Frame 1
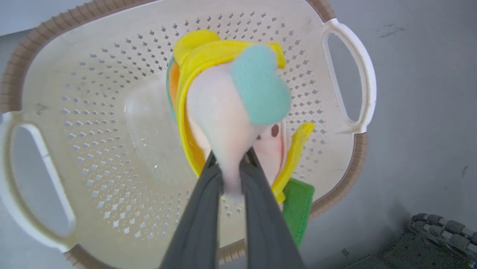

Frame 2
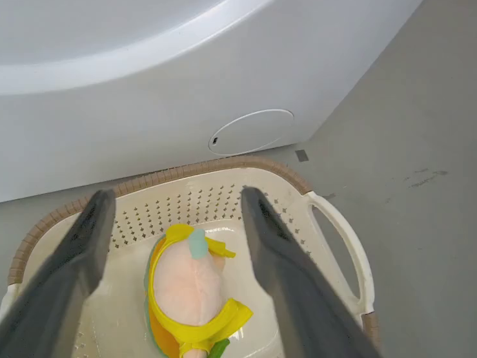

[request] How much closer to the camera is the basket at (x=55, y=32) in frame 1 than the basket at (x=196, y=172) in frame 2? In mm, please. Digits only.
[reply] 183
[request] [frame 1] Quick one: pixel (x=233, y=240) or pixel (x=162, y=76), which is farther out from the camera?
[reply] pixel (x=162, y=76)
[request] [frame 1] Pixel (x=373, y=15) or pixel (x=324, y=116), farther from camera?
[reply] pixel (x=373, y=15)
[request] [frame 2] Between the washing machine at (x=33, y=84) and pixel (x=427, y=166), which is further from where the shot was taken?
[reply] pixel (x=427, y=166)
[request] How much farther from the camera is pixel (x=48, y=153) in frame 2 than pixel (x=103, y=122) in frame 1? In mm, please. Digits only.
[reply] 76
